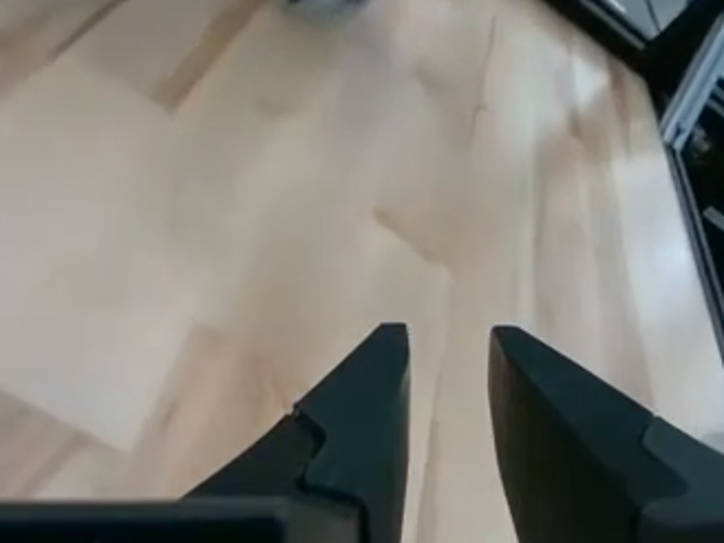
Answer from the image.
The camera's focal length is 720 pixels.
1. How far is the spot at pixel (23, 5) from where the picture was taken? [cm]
The distance from the camera to the spot at pixel (23, 5) is 26.0 cm.
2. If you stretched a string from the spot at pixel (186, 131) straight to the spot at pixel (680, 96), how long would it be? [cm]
The direct distance between the spot at pixel (186, 131) and the spot at pixel (680, 96) works out to 49.3 cm.
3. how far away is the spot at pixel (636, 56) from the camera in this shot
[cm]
The distance from the camera to the spot at pixel (636, 56) comes out to 65.7 cm.
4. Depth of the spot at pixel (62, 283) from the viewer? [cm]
From the lens, the spot at pixel (62, 283) is about 20.7 cm away.
